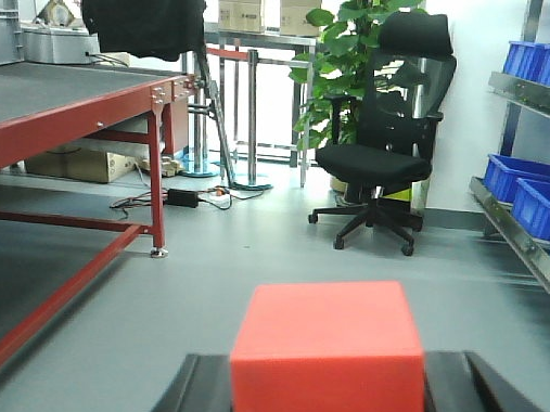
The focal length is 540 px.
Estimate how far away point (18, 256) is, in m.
2.38
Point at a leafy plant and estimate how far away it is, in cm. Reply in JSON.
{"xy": [352, 29], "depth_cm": 340.2}
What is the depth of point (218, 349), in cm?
185.7
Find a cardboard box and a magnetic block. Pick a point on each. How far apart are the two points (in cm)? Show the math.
Cardboard box: at (235, 15), depth ≈ 338.1 cm
Magnetic block: at (328, 355), depth ≈ 8.8 cm
Offset in the image plane ≈ 154.0 cm
Depth offset = 338.1 - 8.8 = 329.3 cm
Straight-line distance = √(offset in the image plane² + depth offset²) = √(154.0² + 329.3²) = 363.5 cm
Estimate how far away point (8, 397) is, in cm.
153.9
